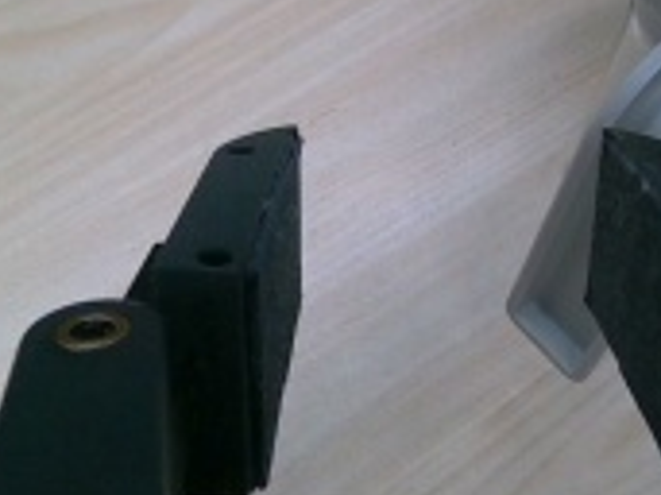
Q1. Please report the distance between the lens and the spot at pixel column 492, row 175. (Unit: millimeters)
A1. 219 millimeters.

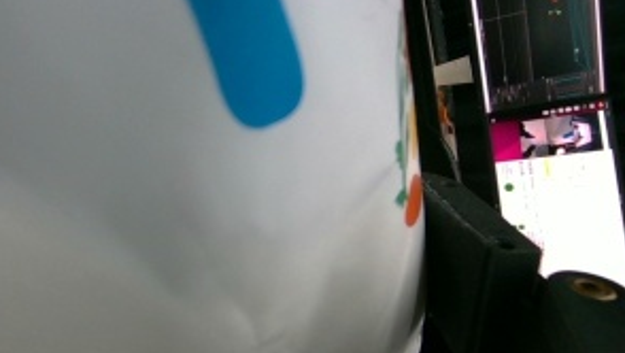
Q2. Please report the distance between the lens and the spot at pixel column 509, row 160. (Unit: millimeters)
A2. 1680 millimeters.

